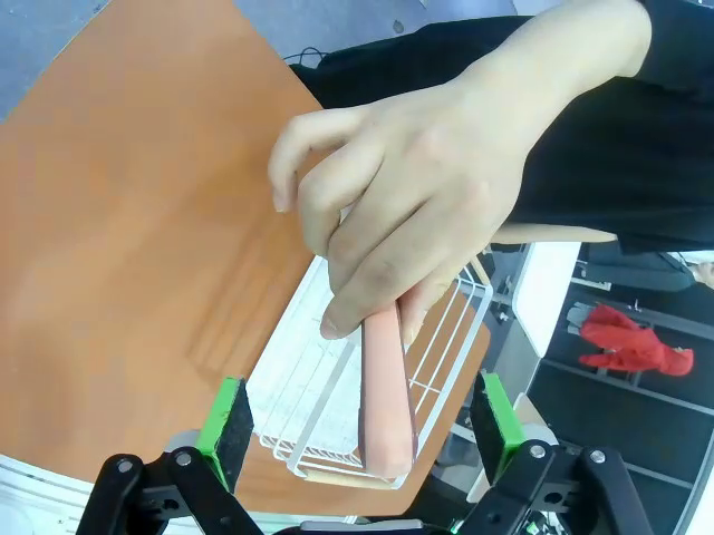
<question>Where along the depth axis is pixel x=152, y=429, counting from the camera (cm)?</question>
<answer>44.2</answer>
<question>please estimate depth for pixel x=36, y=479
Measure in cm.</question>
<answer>37.0</answer>
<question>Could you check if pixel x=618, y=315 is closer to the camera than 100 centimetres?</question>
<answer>no</answer>
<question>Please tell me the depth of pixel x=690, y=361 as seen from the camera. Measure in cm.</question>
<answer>209.8</answer>
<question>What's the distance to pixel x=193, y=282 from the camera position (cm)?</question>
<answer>45.8</answer>
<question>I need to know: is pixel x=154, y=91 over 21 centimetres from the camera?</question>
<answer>yes</answer>
